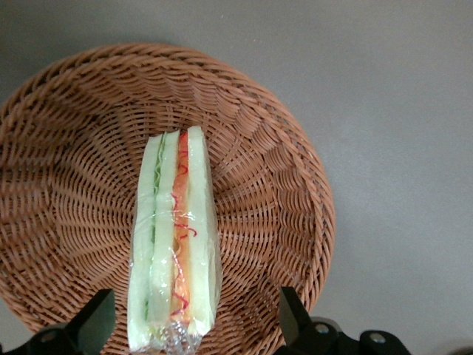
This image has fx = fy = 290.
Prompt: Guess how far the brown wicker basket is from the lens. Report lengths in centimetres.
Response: 25.3

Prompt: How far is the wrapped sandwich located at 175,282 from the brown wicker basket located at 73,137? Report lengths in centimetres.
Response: 16.9

